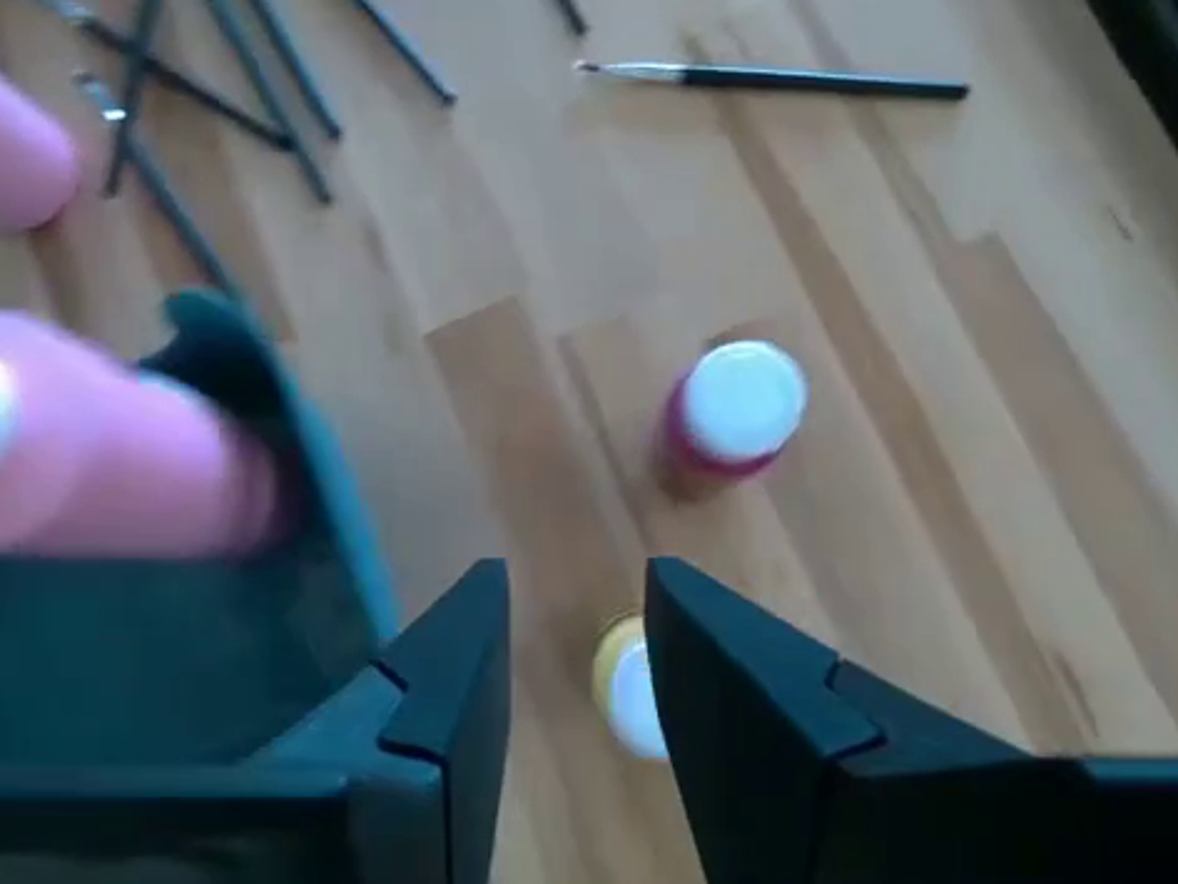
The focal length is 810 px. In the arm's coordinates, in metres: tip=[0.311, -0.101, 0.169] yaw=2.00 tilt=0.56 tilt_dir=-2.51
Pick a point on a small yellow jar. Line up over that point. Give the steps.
Small yellow jar: at (628, 686)
Going straight down, the gripper lands at: (609, 597)
Error right in the image ≈ 0.006 m
Error up in the image ≈ -0.021 m
Image right, in the arm's axes = (cos(yaw), sin(yaw)) = (cos(2.00), sin(2.00)) = (-0.416, 0.909)
Image up, in the arm's axes = (-sin(yaw), cos(yaw)) = (-0.909, -0.416)
Move = error right × image right + error up × image up = 0.006 × (-0.416, 0.909) + (-0.021) × (-0.909, -0.416) = (0.017, 0.014) m
Goal = tip + move = (0.311, -0.101) + (0.017, 0.014) = (0.328, -0.087) m
Length of the move = √(0.017² + 0.014²) = 0.022 m
Lined up to begin with (within 0.02 m)? 0.022 ≥ 0.02, so no
